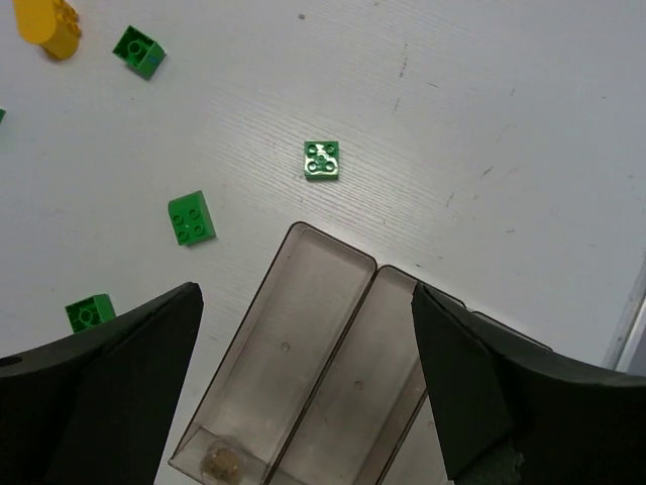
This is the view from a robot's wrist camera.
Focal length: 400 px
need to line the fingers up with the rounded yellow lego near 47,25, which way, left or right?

left

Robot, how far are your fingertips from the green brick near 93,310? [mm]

311 millimeters

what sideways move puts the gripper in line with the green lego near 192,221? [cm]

left by 11.7 centimeters

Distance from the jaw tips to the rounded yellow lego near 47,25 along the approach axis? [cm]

30.9 centimeters

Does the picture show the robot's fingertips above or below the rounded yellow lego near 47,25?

below

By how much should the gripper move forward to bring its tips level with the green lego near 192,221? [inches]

6.7 inches

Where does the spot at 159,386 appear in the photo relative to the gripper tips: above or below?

below

